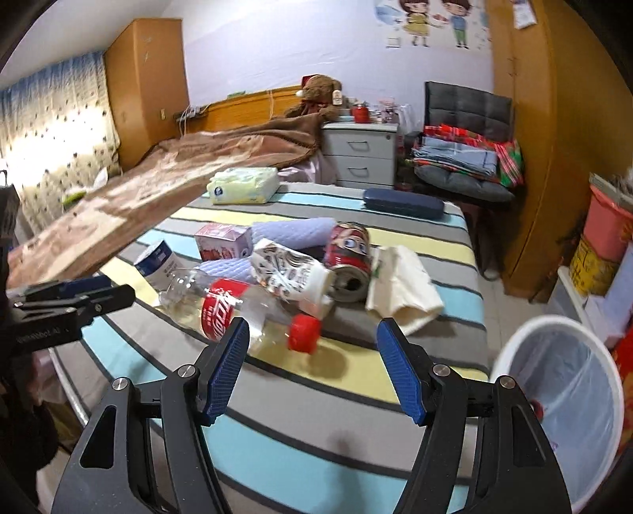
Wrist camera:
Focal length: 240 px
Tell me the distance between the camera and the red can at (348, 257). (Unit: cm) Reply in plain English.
That's 22.7 cm.
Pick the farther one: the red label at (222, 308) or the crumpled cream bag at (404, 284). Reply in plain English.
The crumpled cream bag, it's more distant.
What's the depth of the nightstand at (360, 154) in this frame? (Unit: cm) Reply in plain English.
Around 107.7 cm.
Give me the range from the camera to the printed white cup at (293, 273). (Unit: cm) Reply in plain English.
Approximately 19.8 cm.
